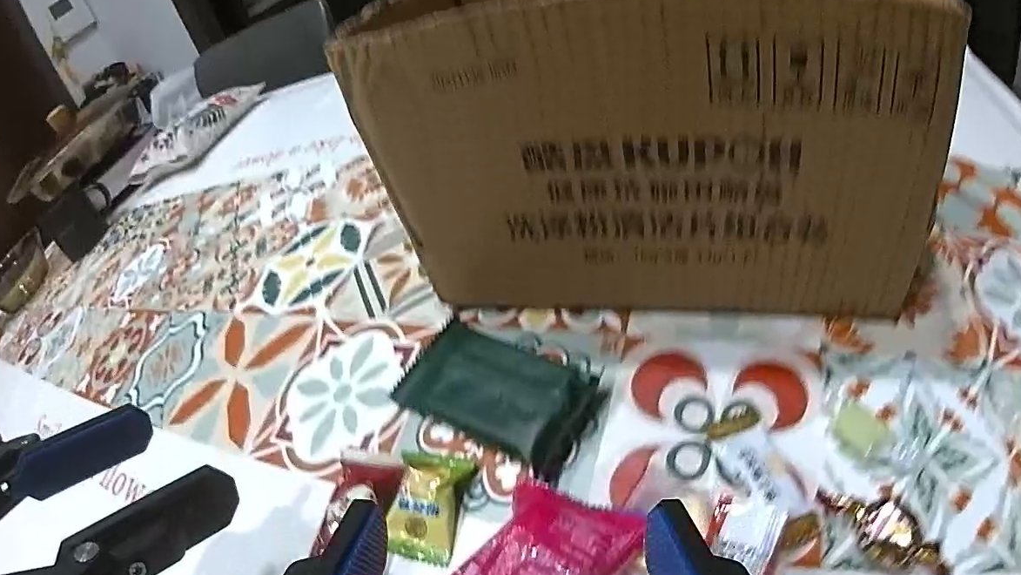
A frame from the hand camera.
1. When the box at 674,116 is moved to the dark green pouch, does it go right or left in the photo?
Left
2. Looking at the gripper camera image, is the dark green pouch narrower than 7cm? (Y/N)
Y
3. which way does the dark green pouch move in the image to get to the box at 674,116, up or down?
Up
